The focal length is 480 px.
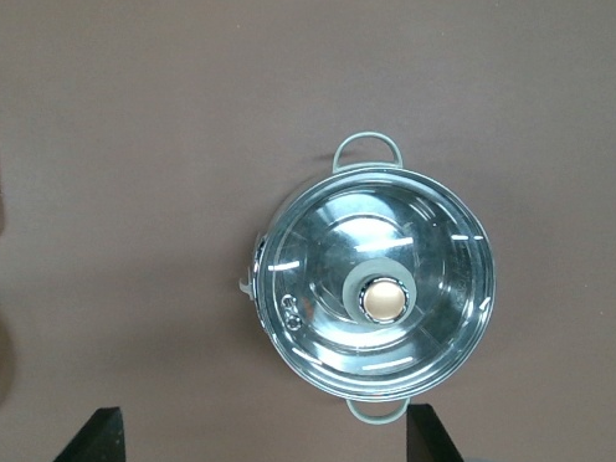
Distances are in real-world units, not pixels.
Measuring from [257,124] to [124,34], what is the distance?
0.198 meters

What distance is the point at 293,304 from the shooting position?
54.0 cm

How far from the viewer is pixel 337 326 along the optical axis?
558 millimetres

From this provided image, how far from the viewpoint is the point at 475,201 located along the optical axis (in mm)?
612

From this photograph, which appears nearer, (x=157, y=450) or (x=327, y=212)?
(x=327, y=212)

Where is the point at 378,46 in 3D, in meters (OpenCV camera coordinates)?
(0.086, -0.226, 0.594)

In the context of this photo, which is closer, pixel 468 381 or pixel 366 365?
pixel 366 365

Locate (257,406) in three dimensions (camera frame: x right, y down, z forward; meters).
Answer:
(-0.067, 0.233, 0.631)

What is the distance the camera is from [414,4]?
590 millimetres

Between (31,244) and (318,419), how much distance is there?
439 millimetres

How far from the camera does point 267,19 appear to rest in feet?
1.936

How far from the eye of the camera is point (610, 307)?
62.4 cm

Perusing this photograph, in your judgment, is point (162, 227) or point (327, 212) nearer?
point (327, 212)

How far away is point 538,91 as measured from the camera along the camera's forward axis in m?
0.600

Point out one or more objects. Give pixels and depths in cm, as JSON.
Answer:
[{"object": "pot", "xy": [375, 293], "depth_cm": 44.2}]

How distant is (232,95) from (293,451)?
472 millimetres

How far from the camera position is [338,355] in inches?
21.02

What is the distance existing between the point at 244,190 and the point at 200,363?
233 millimetres
